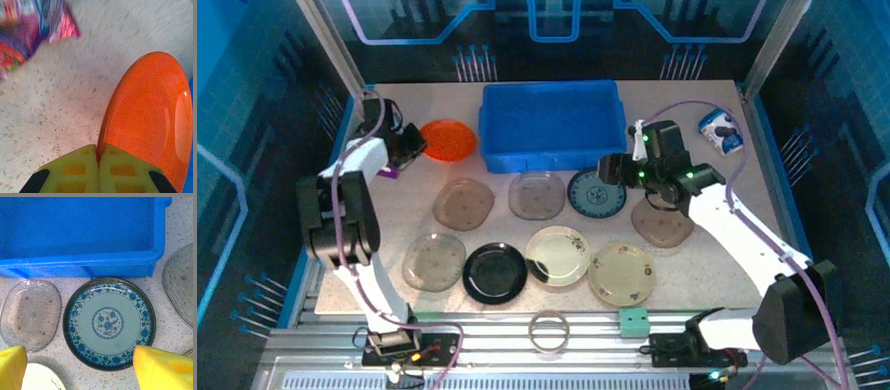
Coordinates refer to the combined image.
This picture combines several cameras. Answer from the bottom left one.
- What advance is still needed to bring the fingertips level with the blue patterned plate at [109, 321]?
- Only counting the approach direction, the blue patterned plate at [109, 321] is forward of the fingertip plane by 150 mm.
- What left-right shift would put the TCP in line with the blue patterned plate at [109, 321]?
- Taken left-right from the claw, the blue patterned plate at [109, 321] is located 51 mm to the right.
